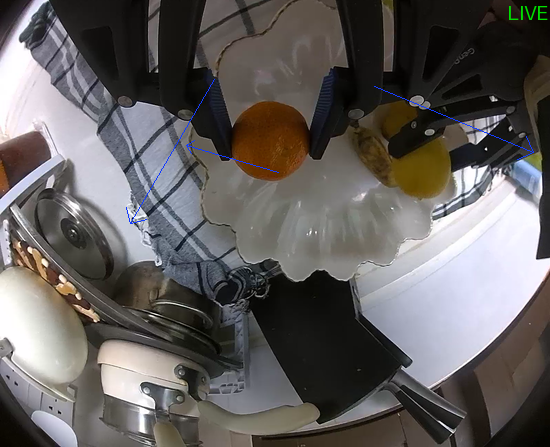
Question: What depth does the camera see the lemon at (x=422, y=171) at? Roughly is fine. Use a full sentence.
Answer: The camera sees the lemon at (x=422, y=171) at a depth of 13 centimeters.

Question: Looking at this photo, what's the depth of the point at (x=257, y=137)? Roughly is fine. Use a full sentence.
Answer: Relative to the camera, the point at (x=257, y=137) sits at a depth of 10 centimeters.

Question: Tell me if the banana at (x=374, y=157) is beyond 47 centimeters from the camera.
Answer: no

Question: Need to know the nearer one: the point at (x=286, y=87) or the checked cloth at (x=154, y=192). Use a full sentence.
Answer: Between the point at (x=286, y=87) and the checked cloth at (x=154, y=192), the one more in the foreground is the point at (x=286, y=87).

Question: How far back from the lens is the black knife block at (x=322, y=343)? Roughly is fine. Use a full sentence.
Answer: The estimated depth of the black knife block at (x=322, y=343) from the camera is 20 centimeters.

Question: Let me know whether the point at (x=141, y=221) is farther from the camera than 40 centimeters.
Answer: no

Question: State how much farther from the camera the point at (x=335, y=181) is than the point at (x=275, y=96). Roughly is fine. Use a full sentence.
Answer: Taking the point at (x=275, y=96) as the reference, the point at (x=335, y=181) is farther away by 6 centimeters.

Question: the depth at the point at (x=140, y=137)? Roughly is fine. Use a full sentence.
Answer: The camera depth at the point at (x=140, y=137) is 18 centimeters.

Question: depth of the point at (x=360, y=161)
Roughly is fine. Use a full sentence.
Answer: Seen from the camera, the point at (x=360, y=161) lies at a depth of 23 centimeters.

